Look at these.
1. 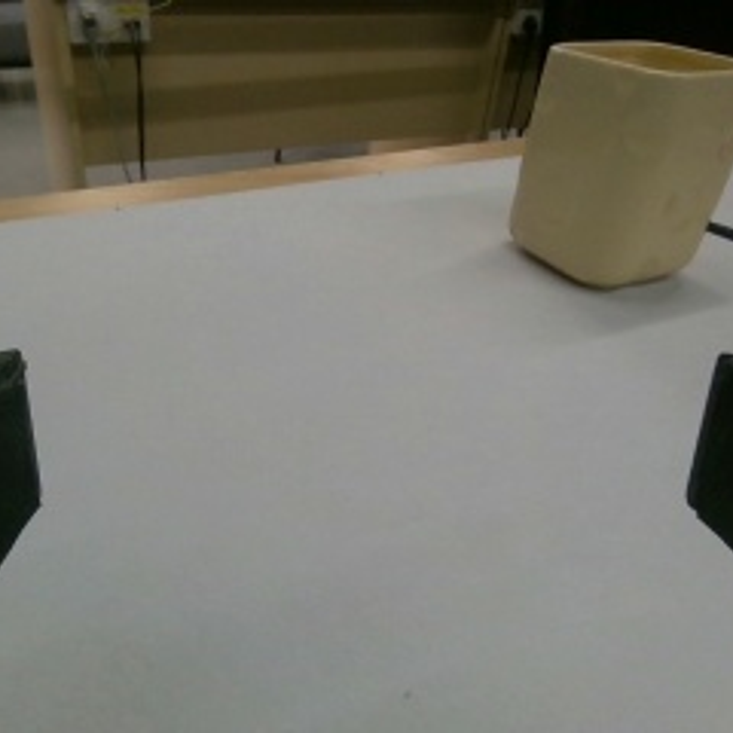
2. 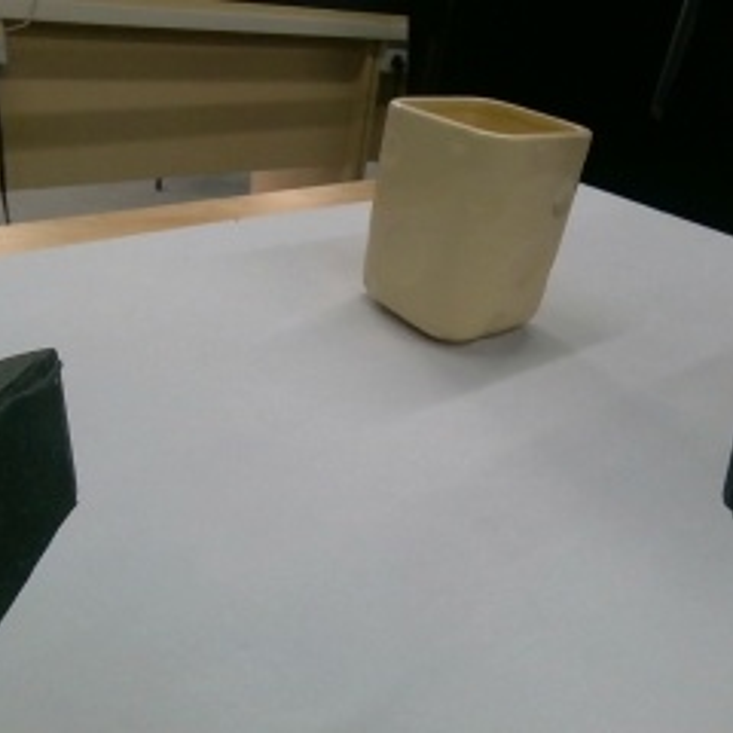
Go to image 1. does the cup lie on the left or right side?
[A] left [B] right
[B] right
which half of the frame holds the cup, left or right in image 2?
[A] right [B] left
[A] right
